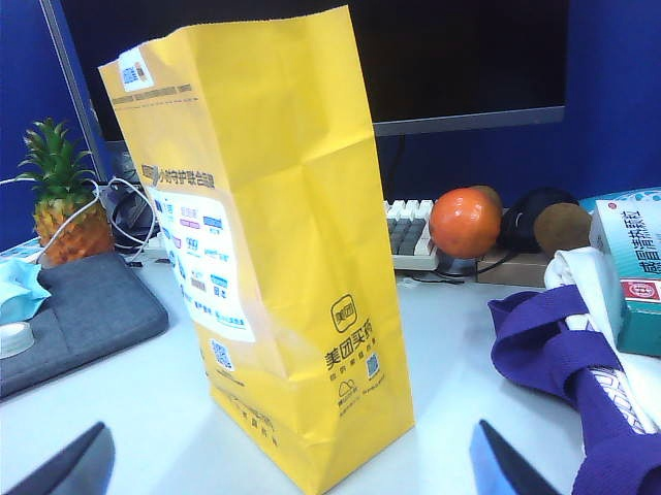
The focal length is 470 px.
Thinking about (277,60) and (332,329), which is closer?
(277,60)

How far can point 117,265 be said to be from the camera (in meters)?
0.665

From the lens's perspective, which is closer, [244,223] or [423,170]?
[244,223]

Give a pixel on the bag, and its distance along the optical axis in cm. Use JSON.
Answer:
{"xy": [280, 238], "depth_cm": 24.0}

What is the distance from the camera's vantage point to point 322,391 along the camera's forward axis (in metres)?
0.270

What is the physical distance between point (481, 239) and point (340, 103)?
0.308m

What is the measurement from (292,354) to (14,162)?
2.587ft

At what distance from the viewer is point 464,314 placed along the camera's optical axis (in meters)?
0.482

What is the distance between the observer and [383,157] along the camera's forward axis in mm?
675

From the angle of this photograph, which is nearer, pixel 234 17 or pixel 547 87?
pixel 547 87

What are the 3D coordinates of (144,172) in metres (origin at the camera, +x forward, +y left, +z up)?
(0.309, 0.126, 0.048)

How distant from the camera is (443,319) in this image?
477 millimetres

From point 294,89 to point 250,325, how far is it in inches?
5.03

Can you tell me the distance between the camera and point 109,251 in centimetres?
72.4

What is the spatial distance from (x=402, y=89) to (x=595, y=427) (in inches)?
14.76

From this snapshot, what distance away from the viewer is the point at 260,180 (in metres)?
0.228

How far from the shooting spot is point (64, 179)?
2.250 feet

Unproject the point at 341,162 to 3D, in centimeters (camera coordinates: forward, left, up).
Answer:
(25.8, -0.3, 4.6)
